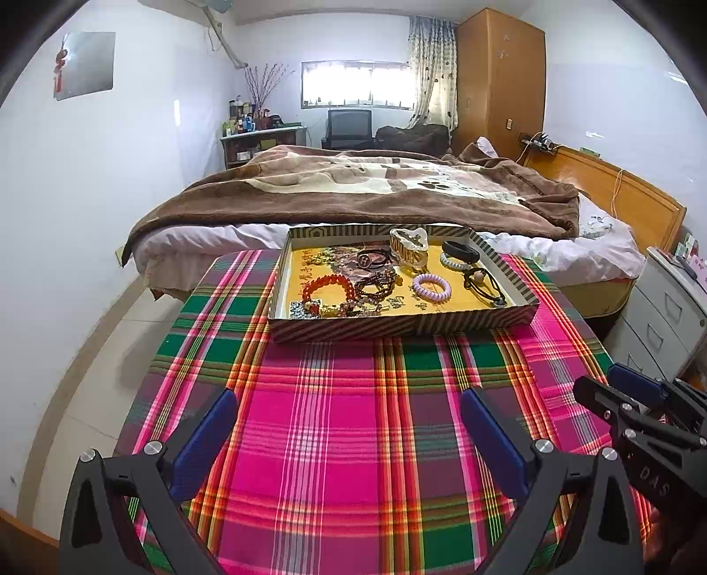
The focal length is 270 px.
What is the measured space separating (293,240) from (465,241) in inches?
12.18

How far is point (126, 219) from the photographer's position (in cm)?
102.7

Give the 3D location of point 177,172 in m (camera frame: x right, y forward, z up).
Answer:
(-1.188, 1.416, 0.945)

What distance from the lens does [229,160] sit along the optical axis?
2072mm

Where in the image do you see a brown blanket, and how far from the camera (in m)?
(376, 195), 0.833 m

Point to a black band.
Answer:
(461, 251)

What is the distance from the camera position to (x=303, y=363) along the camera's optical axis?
0.26 meters

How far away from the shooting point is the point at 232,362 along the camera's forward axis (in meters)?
0.26

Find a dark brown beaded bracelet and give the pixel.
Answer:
(378, 283)

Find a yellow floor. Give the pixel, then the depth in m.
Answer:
[394,302], 0.329 m

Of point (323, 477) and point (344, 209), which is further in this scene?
point (344, 209)

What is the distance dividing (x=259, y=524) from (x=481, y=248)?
47.6 centimetres

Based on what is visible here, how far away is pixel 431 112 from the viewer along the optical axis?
2082mm

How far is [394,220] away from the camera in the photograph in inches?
26.26

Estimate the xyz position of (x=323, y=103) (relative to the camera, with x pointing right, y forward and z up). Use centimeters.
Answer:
(-26.9, 214.3, 206.3)

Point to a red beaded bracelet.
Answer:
(329, 285)

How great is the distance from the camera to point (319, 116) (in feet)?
7.15

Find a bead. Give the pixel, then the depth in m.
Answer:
(484, 285), 0.364 m

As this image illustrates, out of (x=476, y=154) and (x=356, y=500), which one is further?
(x=476, y=154)

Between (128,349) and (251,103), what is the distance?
2485 millimetres

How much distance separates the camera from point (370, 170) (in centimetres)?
106.8

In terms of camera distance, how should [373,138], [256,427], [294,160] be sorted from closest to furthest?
[256,427]
[294,160]
[373,138]

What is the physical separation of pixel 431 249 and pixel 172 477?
17.97 inches
